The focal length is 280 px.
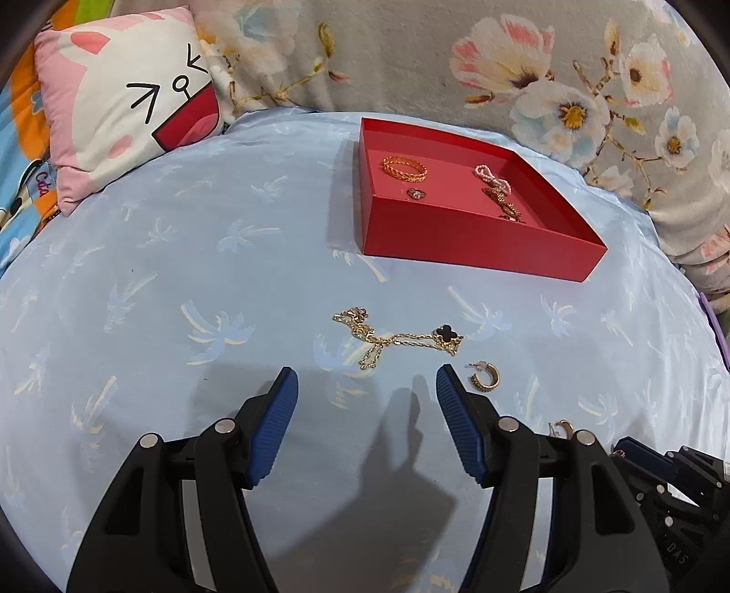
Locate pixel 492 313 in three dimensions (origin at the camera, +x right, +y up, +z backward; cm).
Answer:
(9.0, -1.2, -18.4)

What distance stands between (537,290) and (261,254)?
0.741 feet

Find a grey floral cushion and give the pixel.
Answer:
(502, 68)

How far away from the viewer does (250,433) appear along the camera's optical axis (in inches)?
2.79

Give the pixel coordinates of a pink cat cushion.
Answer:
(122,100)

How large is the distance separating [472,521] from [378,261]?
0.576 feet

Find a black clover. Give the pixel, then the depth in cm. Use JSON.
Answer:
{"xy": [446, 334], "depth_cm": 16.4}

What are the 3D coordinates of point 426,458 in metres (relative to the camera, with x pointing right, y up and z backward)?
(0.029, -0.076, -0.113)

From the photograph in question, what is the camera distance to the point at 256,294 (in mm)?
165

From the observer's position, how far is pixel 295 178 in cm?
27.9

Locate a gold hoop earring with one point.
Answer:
[484,377]

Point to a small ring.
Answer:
[416,194]

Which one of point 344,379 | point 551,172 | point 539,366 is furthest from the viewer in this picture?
point 551,172

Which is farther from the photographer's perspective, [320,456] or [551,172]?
[551,172]

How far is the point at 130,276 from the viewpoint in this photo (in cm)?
15.4

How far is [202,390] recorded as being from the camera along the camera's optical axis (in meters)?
0.118

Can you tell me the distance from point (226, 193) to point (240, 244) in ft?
0.305

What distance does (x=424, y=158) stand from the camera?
1.196ft

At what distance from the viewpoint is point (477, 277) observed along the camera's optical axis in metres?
0.209

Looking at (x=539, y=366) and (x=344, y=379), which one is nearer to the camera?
(x=344, y=379)

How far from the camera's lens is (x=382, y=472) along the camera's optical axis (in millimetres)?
107

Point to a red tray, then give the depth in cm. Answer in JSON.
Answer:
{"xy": [479, 237], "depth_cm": 19.3}

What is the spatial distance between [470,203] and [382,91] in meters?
0.305
